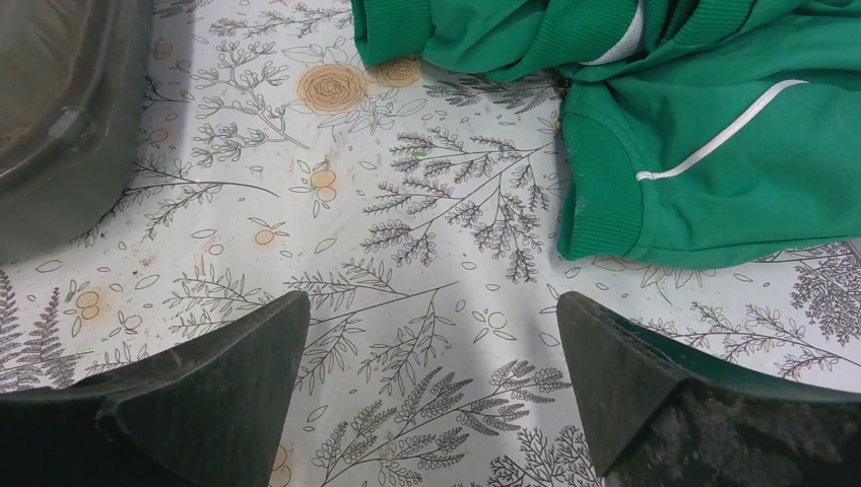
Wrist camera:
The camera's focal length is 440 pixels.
| jaw tips to the cloth seen at (713, 101) forward along the tool axis | 3.3 in |
| fingertip-to-cloth seen at (713, 101) lateral offset | right 4.7 in |
